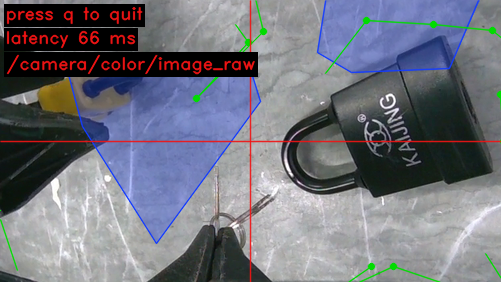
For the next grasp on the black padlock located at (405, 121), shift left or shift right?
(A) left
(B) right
(B)
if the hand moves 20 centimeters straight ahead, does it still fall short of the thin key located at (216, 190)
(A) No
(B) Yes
(A)
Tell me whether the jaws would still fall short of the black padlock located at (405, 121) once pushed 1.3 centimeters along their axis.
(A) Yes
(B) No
(A)
